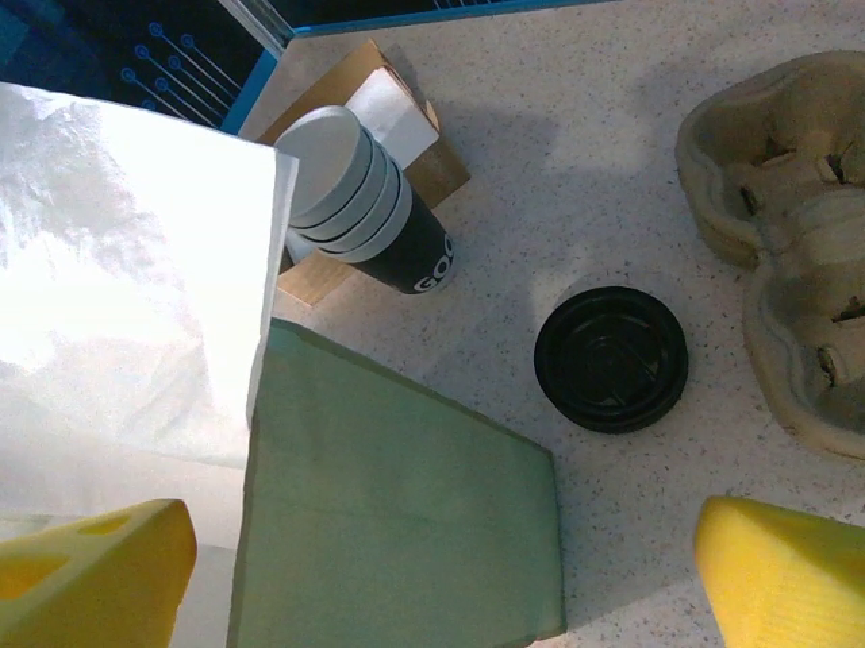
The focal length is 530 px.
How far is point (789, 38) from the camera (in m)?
0.38
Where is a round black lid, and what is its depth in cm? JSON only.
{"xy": [611, 351], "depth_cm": 33.8}
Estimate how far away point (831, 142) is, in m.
0.30
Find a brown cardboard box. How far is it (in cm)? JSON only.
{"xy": [437, 174], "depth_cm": 47.6}
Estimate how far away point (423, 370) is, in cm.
43.8
